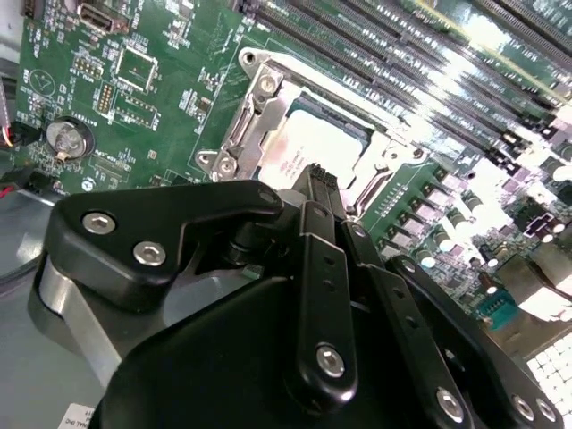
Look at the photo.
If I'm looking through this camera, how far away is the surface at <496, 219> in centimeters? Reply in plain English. About 19.5 cm.
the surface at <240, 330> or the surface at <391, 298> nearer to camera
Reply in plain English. The surface at <240, 330>, I think.
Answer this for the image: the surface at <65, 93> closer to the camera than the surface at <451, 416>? nope
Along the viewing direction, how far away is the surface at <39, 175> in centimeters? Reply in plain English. Somewhere near 19.5 cm.
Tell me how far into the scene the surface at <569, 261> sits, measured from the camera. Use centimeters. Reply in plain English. The camera is 18.3 cm from the surface at <569, 261>.
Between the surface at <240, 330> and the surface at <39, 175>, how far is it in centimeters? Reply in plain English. About 18.4 cm.
